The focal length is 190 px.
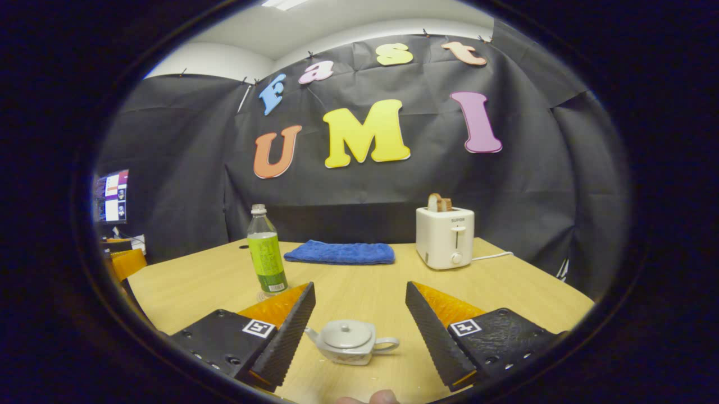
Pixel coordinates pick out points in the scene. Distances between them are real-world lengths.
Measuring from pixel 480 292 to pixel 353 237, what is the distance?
0.588 metres

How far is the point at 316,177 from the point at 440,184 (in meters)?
0.544

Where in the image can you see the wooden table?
(359, 280)

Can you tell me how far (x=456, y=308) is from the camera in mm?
88

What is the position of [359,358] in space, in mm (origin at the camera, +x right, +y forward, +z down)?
(4, 133, 157)

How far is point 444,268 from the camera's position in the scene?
0.429 meters

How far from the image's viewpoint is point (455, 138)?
1.847 feet

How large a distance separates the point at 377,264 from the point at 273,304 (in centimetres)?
45.5

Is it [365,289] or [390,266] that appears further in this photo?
[390,266]

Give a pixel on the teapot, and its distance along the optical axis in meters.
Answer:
(349, 340), 0.145 meters

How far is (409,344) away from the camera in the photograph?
19.0 cm

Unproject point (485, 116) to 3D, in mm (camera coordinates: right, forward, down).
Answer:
(503, 476, -456)

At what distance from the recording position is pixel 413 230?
707 millimetres

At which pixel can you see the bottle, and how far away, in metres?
(267,253), 0.310 metres

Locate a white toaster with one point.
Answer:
(444, 235)

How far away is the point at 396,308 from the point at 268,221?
302 mm

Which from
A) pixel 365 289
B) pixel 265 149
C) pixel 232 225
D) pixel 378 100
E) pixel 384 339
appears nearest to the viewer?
pixel 384 339

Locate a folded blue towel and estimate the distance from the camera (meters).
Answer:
[339, 253], 0.598 meters

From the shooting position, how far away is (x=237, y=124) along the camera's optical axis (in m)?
1.018

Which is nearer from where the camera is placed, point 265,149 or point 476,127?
point 476,127

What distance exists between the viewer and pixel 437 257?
438mm

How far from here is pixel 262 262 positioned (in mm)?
307
